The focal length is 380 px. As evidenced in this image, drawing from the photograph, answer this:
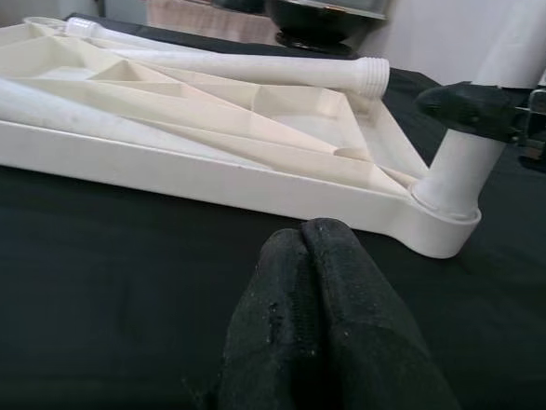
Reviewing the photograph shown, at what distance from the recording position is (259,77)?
1.380 feet

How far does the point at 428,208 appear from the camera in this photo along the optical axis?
0.244 m

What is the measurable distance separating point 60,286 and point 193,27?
128.2cm

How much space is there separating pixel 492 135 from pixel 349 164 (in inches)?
3.49

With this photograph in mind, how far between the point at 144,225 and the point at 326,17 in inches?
37.83

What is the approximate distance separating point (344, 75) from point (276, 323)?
0.404 metres

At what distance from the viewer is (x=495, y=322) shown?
21.9 centimetres

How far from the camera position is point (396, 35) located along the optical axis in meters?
1.020

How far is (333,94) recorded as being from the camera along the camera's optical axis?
423 millimetres

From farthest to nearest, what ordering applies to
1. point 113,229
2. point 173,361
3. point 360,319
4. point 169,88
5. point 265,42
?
point 265,42, point 169,88, point 113,229, point 173,361, point 360,319

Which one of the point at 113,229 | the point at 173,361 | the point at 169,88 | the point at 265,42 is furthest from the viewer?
the point at 265,42

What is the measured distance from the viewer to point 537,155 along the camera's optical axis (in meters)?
0.193

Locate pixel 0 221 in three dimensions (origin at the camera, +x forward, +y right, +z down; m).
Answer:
(0.207, -0.149, 0.009)

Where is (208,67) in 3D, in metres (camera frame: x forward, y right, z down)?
(0.411, -0.070, -0.150)

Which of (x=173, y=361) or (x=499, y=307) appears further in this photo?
(x=499, y=307)

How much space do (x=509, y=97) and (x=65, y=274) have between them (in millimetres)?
252

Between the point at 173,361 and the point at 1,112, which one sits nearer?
the point at 173,361

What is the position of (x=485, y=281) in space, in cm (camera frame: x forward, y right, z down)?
(24.9, 14.3, 5.2)

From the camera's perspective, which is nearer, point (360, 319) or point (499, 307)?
point (360, 319)

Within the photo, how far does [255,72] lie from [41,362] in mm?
346

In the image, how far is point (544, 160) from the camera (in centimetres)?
19.3

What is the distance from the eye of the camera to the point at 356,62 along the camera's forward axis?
423mm

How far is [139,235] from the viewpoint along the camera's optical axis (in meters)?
0.219
